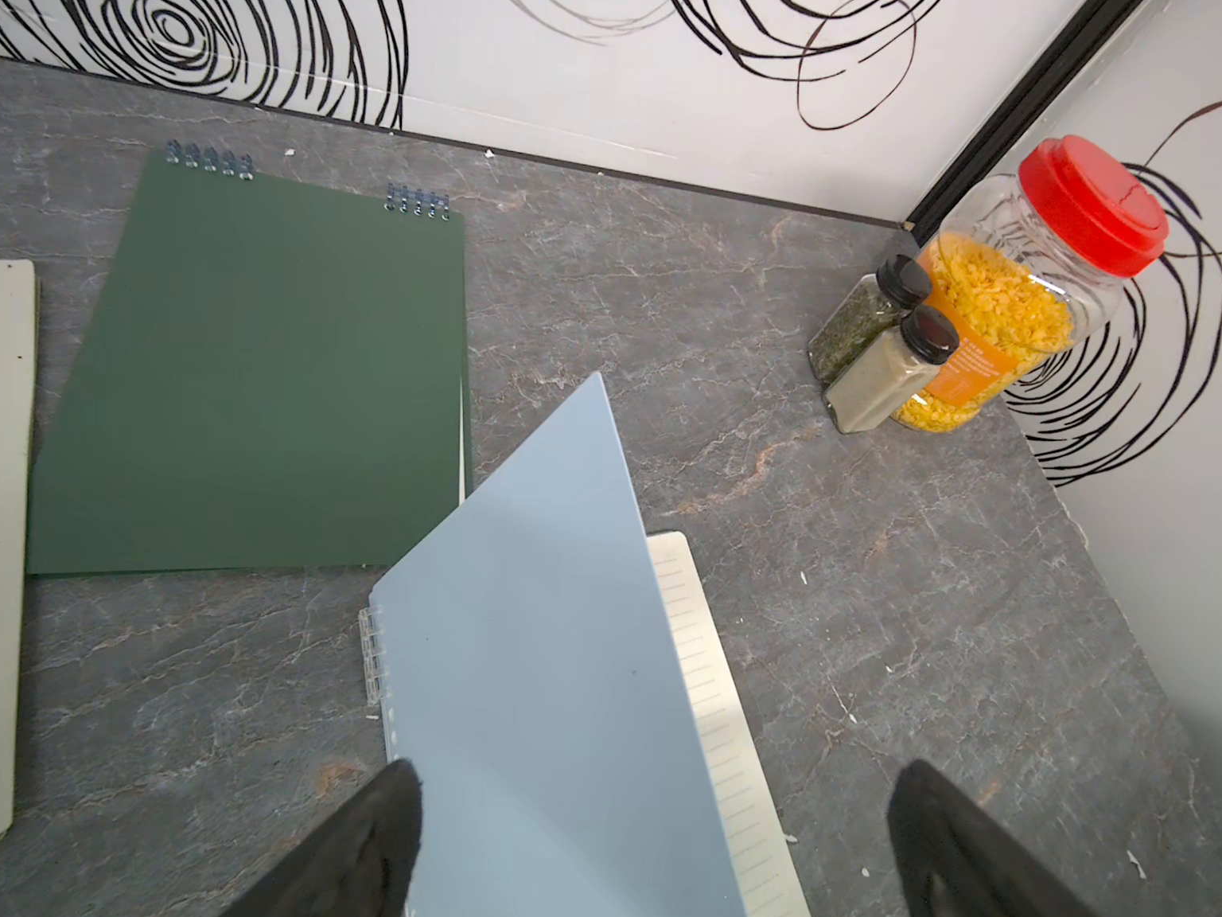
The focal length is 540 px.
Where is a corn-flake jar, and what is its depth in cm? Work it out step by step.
Location: (1044, 239)
Opposite edges: (954, 207), (1056, 352)
Size in pixels = sqrt((1056 - 954)^2 + (352 - 207)^2) = 177 px
Real size: about 13.1 cm
Depth = focal length * real size / size in pixels = 540 * 13.1 / 177 = 40.0 cm
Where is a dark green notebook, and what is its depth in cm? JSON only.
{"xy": [260, 435], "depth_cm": 29.3}
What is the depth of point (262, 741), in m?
0.239
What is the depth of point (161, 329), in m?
0.299
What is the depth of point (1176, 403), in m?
0.502
